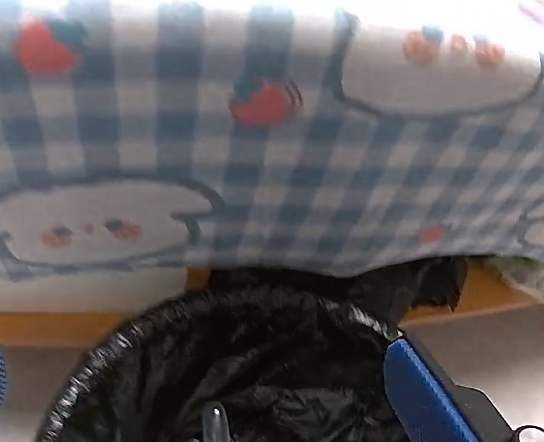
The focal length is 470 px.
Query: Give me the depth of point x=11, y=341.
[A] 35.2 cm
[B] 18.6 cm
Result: [A]
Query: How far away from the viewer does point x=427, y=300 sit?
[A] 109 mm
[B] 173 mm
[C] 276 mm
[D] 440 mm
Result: [D]
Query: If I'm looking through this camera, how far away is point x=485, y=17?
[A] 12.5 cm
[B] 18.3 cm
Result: [B]
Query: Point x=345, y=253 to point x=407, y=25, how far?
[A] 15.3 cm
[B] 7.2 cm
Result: [A]
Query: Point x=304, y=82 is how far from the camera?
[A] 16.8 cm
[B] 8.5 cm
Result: [A]
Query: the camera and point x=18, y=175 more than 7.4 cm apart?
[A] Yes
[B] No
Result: [A]
